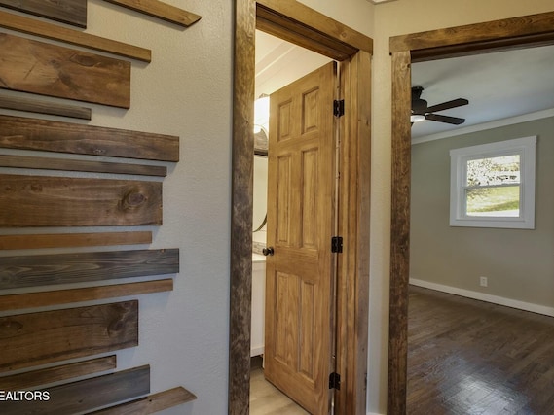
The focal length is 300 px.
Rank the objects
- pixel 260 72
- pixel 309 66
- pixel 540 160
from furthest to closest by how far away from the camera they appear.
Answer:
pixel 540 160 > pixel 260 72 > pixel 309 66

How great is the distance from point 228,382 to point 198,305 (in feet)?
1.20

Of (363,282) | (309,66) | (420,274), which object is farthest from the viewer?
(420,274)

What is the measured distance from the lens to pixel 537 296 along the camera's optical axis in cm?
379

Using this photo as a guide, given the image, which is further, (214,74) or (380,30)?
(380,30)

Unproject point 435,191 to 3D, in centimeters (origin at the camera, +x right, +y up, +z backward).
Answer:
(259, 25, -488)

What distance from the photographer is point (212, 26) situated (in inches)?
47.5

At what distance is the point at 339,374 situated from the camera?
68.7 inches

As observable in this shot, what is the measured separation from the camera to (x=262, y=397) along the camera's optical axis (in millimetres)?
2039

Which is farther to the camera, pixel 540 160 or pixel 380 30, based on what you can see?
pixel 540 160

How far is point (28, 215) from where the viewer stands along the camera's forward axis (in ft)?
2.89

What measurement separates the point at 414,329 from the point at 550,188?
2473mm

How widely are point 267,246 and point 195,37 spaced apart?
151cm

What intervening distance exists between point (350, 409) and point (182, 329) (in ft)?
3.78

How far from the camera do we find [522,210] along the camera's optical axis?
3.91 m

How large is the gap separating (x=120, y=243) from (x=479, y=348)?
10.7 feet

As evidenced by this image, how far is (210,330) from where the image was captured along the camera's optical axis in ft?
3.93

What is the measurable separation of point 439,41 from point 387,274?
4.37ft

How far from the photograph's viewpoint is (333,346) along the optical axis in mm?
1779

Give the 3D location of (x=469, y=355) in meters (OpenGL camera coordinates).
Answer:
(1.71, -1.32, -2.66)

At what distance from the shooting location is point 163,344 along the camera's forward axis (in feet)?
3.60

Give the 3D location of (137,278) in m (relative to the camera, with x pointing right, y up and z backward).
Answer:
(-0.50, -0.25, -1.05)

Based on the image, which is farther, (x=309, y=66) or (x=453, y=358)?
(x=453, y=358)
